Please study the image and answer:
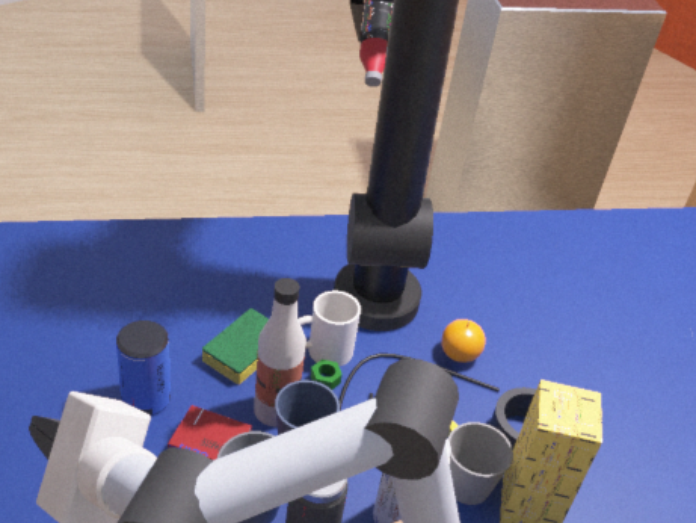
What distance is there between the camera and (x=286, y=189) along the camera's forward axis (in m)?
2.925

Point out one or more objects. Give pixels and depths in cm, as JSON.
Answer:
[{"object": "sponge", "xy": [236, 346], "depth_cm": 125.0}, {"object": "jar", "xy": [316, 522], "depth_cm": 98.4}, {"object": "bottle", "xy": [375, 40], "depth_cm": 157.1}, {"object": "box", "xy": [551, 457], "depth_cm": 101.6}]

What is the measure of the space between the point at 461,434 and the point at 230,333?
362 mm

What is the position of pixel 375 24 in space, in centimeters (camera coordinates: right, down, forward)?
(4.9, -42.4, 158.7)

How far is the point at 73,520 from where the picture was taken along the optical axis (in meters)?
0.717

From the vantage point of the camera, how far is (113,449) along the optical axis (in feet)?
2.297

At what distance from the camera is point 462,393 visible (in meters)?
1.271

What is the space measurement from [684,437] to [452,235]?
502mm

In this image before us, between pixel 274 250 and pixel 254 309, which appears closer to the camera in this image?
pixel 254 309

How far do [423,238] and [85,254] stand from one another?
54.6 centimetres

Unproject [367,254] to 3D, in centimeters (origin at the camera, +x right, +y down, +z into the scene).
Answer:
(2.8, -1.0, 126.0)

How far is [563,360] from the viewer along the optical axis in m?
1.344

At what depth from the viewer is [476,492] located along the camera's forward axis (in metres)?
1.103

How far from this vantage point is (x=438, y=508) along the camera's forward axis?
2.335ft

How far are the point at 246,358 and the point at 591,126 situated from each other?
1.402m

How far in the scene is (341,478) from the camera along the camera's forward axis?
2.161 ft
